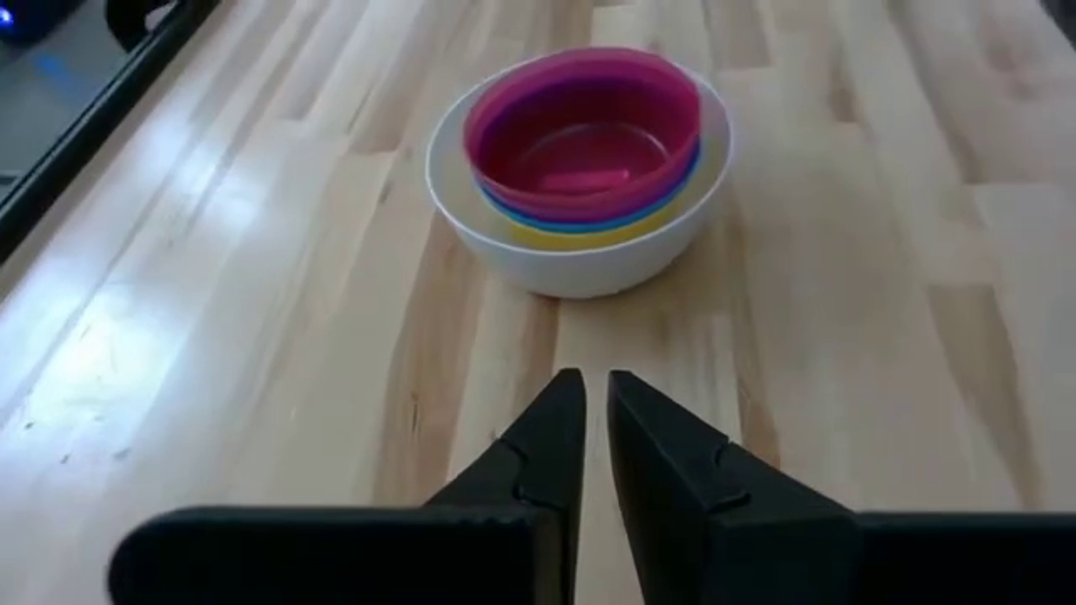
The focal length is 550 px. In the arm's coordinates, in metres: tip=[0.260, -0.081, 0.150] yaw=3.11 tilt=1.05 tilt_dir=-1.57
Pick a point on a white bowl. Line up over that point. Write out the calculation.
White bowl: pixel (580, 274)
Going straight down, the gripper lands at: (592, 585)
Offset right in the image ~ 0.002 m
Offset up in the image ~ 0.126 m
Image right, in the arm's axes = (cos(yaw), sin(yaw)) = (cos(3.11), sin(3.11)) = (-1.000, 0.032)
Image up, in the arm's axes = (-sin(yaw), cos(yaw)) = (-0.032, -1.000)
Move = offset right * image right + offset up * image up = 0.002 * (-1.000, 0.032) + 0.126 * (-0.032, -1.000) = (-0.006, -0.126) m
Goal = tip + move = (0.260, -0.081) + (-0.006, -0.126) = (0.254, -0.207) m
Length of the move = sqrt((-0.006)**2 + (-0.126)**2) = 0.126 m
Lined up to begin with (within 0.02 m)? 0.126 >= 0.02, so no
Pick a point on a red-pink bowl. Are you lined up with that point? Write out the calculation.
Red-pink bowl: pixel (580, 126)
Going straight down, the gripper lands at: (592, 585)
Offset right in the image ~ 0.008 m, ignoring height (the point only appears left of the landing spot because of the viewpoint)
Offset up in the image ~ 0.243 m
Image right, in the arm's axes = (cos(yaw), sin(yaw)) = (cos(3.11), sin(3.11)) = (-1.000, 0.032)
Image up, in the arm's axes = (-sin(yaw), cos(yaw)) = (-0.032, -1.000)
Move = offset right * image right + offset up * image up = 0.008 * (-1.000, 0.032) + 0.243 * (-0.032, -1.000) = (-0.016, -0.243) m
Goal = tip + move = (0.260, -0.081) + (-0.016, -0.243) = (0.244, -0.324) m
Length of the move = sqrt((-0.016)**2 + (-0.243)**2) = 0.244 m
Lined up (within 0.02 m)? 0.244 >= 0.02, so no
